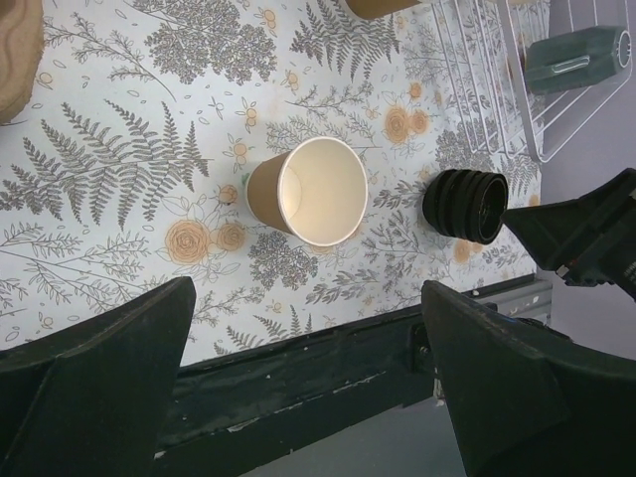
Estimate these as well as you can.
Q: How far away from the fingertips is the brown pulp cup carrier at (21, 15)? Reply in plain English.
A: The brown pulp cup carrier at (21, 15) lies roughly 22.1 cm from the fingertips.
